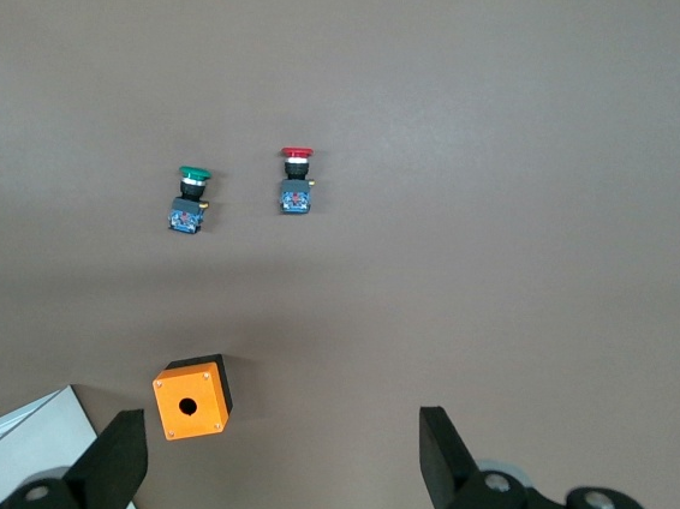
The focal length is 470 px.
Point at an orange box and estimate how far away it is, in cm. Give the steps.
Position in the image: (192, 391)
Endpoints: (185, 360), (200, 434)
Apparent span = sqrt((200 - 185)^2 + (434 - 360)^2) = 76 px
Actual span ≈ 9.4 cm
Distance = focal length * actual span / apparent span = 470 * 9.4 / 76 = 58.1 cm
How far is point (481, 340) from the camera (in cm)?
60.4
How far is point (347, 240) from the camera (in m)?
0.592
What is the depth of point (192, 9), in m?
0.560
